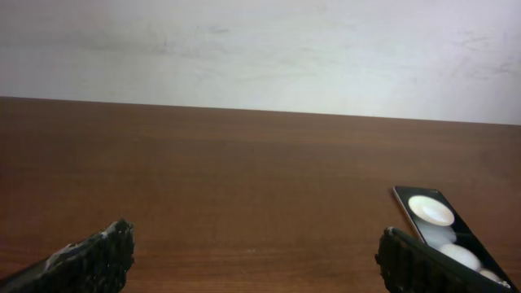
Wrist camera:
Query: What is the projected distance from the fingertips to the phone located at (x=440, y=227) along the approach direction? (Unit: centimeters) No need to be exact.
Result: I'd say 18 cm.
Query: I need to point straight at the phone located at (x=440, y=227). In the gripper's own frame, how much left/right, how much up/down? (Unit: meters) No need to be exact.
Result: It's 0.23 m to the right and 0.17 m down in the gripper's frame.
